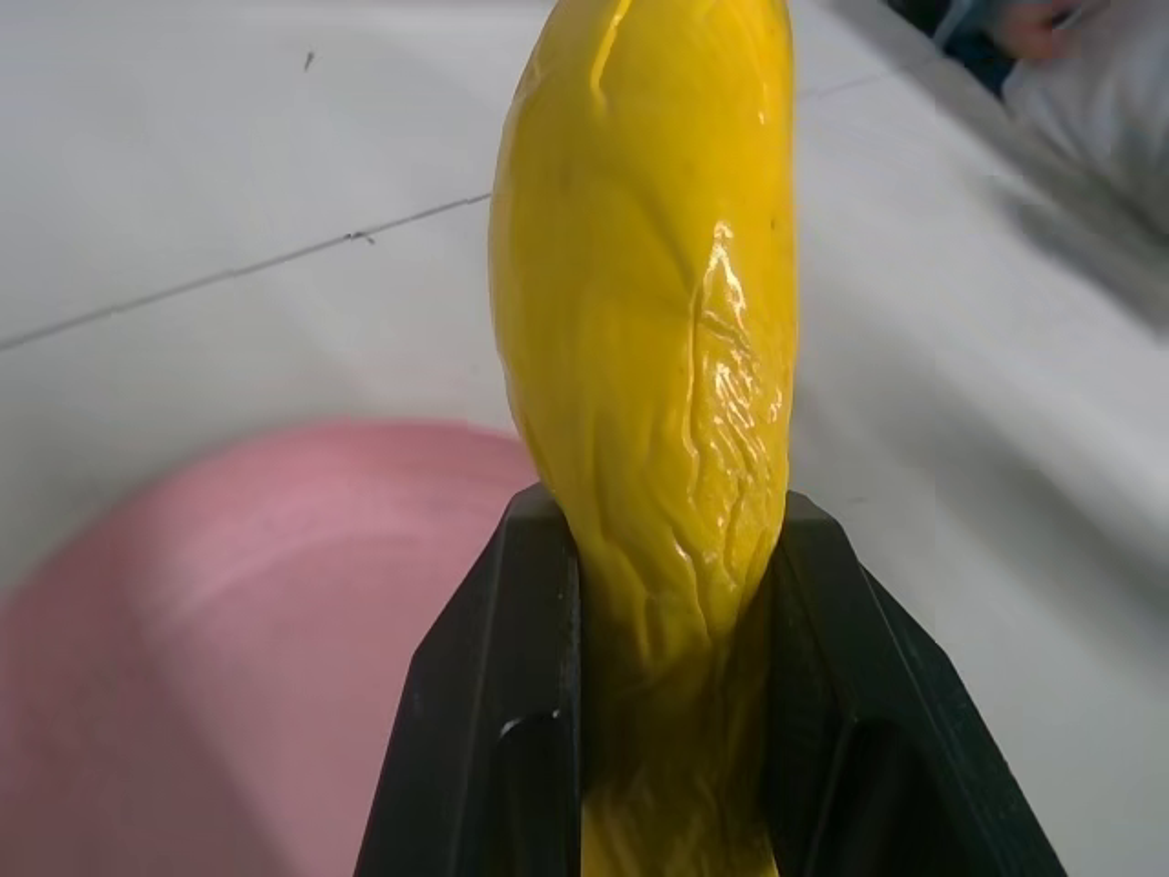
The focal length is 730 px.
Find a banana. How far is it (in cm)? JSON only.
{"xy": [651, 366], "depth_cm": 6.5}
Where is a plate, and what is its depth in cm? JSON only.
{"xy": [220, 622], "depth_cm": 17.1}
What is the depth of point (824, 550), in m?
0.069
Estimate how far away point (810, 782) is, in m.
0.061
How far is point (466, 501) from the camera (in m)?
0.212
